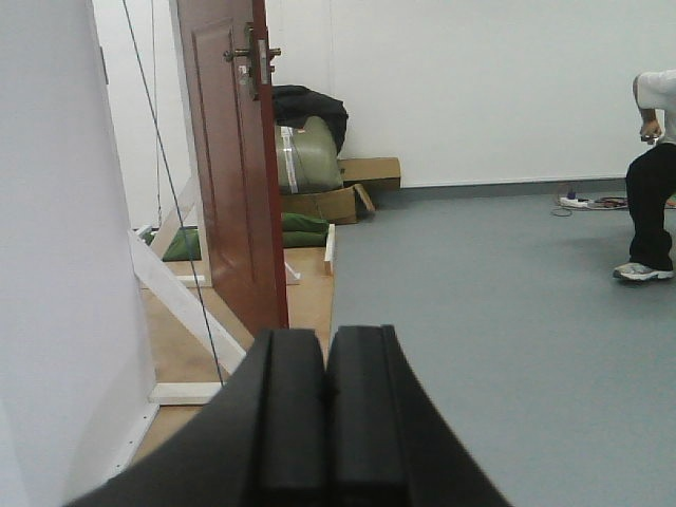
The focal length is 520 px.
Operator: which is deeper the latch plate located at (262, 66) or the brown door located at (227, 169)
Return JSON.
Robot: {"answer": "brown door"}
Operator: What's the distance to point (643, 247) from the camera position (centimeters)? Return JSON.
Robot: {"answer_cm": 241.0}
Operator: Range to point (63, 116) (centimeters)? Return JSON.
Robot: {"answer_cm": 122.1}
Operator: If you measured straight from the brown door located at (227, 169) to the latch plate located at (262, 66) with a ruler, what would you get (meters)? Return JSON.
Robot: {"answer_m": 0.537}
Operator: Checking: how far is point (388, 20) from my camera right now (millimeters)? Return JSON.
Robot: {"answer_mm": 3590}
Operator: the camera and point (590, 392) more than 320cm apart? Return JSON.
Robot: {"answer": false}
